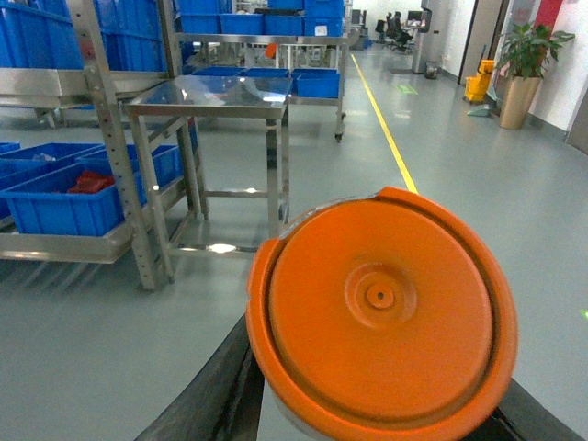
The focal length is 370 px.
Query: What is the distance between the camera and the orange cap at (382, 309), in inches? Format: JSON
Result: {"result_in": 2.7}
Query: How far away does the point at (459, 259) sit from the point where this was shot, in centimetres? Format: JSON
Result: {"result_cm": 6.8}
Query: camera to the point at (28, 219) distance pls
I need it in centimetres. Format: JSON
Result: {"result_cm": 128.5}
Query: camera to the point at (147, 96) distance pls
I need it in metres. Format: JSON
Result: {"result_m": 1.327}
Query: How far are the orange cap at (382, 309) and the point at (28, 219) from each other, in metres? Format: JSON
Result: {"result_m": 1.556}
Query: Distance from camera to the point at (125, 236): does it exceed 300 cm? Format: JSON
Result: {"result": false}
